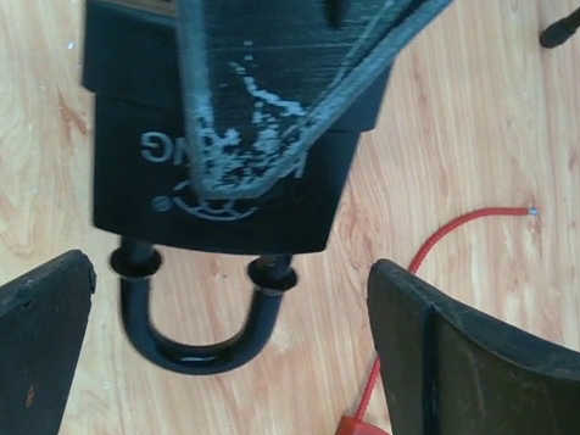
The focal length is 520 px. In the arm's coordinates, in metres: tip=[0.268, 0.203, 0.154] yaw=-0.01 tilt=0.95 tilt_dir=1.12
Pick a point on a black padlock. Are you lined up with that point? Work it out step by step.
Black padlock: pixel (273, 226)
Going straight down, the gripper lands at: (227, 264)
Error right in the image ≈ -0.011 m (as if seen from straight overhead; perspective puts the point's pixel right of the landing spot)
Error up in the image ≈ 0.015 m
Image right, in the arm's axes = (cos(yaw), sin(yaw)) = (cos(-0.01), sin(-0.01)) = (1.000, -0.010)
Image up, in the arm's axes = (-sin(yaw), cos(yaw)) = (0.010, 1.000)
Move = error right × image right + error up × image up = -0.011 × (1.000, -0.010) + 0.015 × (0.010, 1.000) = (-0.011, 0.015) m
New position = tip + move = (0.268, 0.203) + (-0.011, 0.015) = (0.257, 0.218) m
Length of the move = √((-0.011)² + 0.015²) = 0.019 m
Lined up (within 0.02 m)? 0.019 < 0.02, so yes
